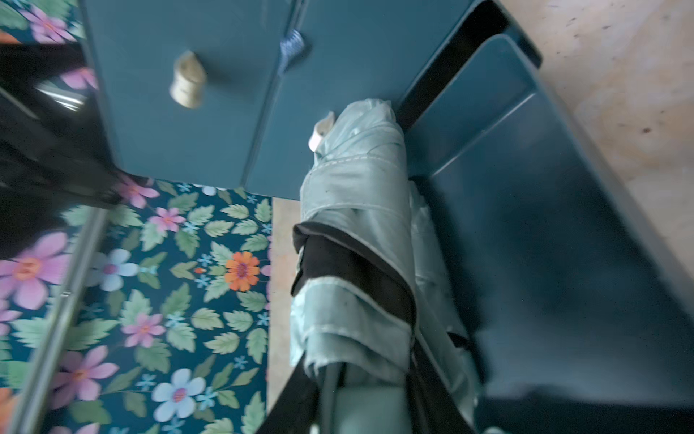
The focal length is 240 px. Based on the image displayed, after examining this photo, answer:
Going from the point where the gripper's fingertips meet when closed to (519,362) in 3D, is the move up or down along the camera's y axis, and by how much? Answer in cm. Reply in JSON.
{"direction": "down", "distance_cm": 3.5}

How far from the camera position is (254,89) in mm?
133

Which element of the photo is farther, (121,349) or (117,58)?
(121,349)

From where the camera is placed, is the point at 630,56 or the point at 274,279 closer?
the point at 630,56

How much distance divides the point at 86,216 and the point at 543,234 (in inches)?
31.52

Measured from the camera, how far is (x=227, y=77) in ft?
0.410

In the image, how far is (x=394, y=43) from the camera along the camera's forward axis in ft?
0.408

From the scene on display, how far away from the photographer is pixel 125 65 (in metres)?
0.112

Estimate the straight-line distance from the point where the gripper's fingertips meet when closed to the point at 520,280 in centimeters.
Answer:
11.7

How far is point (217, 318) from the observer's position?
24.51 inches

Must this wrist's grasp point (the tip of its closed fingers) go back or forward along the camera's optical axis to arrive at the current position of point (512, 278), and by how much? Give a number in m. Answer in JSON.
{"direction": "forward", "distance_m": 0.061}

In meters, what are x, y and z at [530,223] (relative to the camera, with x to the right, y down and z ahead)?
(0.108, 0.007, 0.151)

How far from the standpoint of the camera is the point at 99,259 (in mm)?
540

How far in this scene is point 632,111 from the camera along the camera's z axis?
120 millimetres

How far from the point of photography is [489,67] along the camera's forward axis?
5.22 inches

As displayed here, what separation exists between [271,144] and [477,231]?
0.519 feet

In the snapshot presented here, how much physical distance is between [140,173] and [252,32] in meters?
0.129

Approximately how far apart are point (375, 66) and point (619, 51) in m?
0.128

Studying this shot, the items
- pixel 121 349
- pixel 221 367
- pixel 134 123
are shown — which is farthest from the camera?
pixel 221 367

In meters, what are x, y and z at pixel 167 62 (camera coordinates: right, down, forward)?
(-0.089, -0.066, 0.114)

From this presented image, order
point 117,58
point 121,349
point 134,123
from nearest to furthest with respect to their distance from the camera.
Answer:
point 117,58 → point 134,123 → point 121,349

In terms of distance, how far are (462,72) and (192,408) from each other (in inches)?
29.69

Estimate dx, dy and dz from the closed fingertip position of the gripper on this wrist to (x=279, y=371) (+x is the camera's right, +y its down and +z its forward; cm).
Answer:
(-15.7, 25.2, 39.9)

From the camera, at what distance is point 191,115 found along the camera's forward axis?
139mm

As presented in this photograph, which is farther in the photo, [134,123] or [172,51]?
[134,123]

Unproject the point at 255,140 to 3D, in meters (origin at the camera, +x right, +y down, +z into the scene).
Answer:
(-0.068, -0.045, 0.163)

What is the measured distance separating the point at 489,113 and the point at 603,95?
0.181ft
